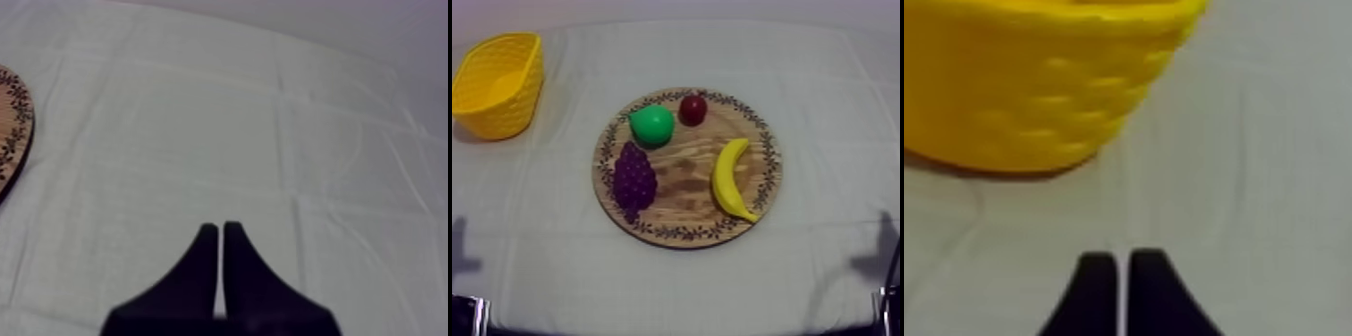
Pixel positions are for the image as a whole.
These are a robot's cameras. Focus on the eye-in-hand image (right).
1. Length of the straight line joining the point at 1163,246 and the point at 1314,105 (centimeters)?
19.8 cm
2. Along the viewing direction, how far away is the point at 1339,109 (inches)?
20.9 in
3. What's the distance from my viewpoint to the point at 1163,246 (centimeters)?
38.8 cm
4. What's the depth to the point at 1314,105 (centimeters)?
52.5 cm
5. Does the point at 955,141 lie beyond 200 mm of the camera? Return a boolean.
True
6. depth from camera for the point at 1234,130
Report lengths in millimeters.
477 mm
